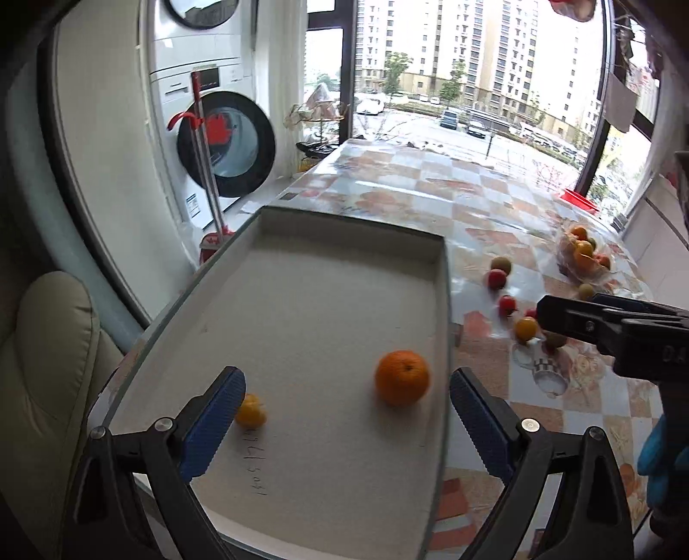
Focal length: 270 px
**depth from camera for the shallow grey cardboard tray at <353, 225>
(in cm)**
27.6 centimeters

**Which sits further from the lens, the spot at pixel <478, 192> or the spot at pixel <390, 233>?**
the spot at pixel <478, 192>

